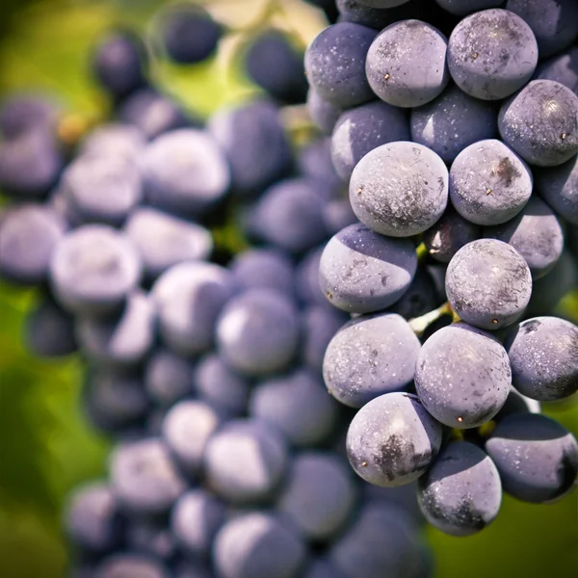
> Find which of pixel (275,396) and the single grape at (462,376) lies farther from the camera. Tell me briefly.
Pixel (275,396) lies farther out.
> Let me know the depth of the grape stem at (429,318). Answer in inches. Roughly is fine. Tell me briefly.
I'd estimate 7 in.
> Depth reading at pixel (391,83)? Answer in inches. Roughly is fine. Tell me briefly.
I'd estimate 7 in.
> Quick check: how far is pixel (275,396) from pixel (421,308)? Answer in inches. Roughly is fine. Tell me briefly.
That's roughly 2 in.
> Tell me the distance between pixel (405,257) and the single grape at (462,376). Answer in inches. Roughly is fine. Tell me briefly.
1 in
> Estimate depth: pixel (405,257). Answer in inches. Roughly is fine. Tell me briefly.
The camera is 7 in from pixel (405,257).
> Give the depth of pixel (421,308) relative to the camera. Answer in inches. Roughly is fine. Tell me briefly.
I'd estimate 7 in.
